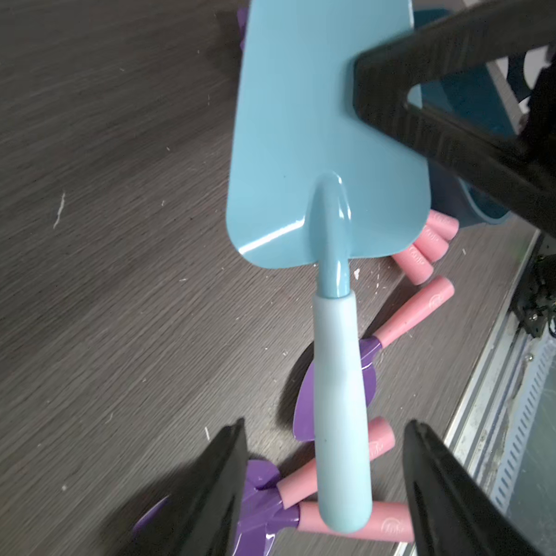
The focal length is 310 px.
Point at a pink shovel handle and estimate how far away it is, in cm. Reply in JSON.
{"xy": [427, 300], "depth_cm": 31.7}
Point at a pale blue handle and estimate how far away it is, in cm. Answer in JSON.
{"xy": [340, 404], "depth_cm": 10.6}
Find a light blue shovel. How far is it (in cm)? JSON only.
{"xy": [328, 190], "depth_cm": 10.4}
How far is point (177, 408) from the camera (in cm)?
21.6
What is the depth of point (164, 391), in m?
0.214
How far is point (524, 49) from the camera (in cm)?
7.3
